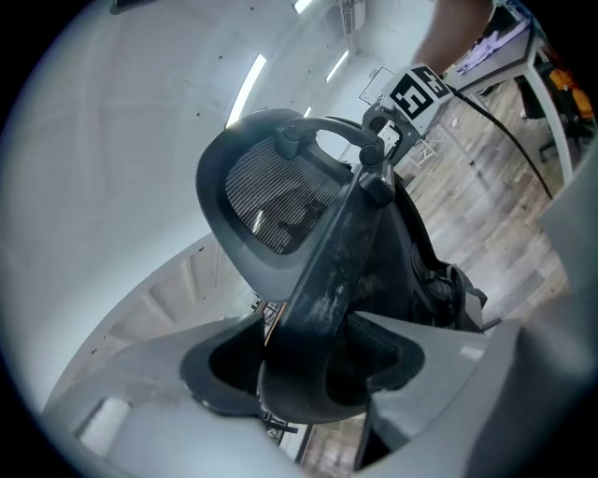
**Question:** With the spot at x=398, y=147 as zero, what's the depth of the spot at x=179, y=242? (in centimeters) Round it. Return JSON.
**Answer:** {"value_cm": 132}

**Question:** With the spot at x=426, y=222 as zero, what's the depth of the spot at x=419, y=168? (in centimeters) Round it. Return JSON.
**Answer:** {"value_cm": 63}

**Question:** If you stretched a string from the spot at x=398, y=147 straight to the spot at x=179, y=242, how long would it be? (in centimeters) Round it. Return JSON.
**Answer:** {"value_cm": 224}

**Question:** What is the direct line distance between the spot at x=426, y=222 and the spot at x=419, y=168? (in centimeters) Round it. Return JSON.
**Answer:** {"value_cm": 143}

